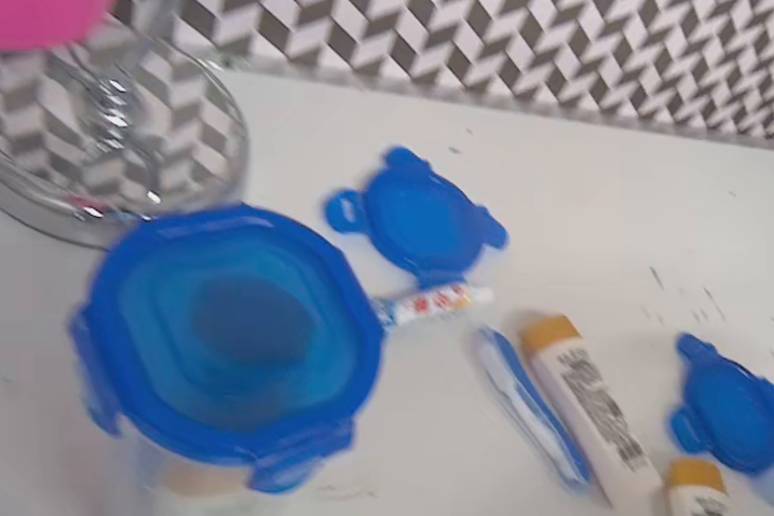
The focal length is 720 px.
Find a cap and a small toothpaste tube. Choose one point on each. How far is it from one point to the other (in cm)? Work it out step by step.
Cap: pixel (230, 335), depth ~ 21.9 cm
Small toothpaste tube: pixel (568, 375), depth ~ 44.9 cm
Difference across the image ~ 13.4 cm
Depth difference = 44.9 - 21.9 = 23.0 cm
Total distance = sqrt(difference across the image**2 + depth difference**2) = sqrt(13.4**2 + 23.0**2) = 26.6 cm
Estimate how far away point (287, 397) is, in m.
0.217
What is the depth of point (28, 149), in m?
0.365
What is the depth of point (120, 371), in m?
0.199
